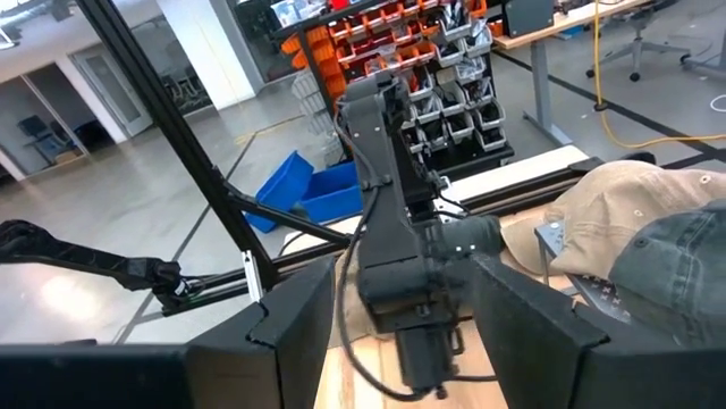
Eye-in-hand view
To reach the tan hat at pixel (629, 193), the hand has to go right.
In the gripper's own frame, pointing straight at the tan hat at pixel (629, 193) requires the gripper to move down.
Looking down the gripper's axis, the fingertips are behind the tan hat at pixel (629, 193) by 290 mm.
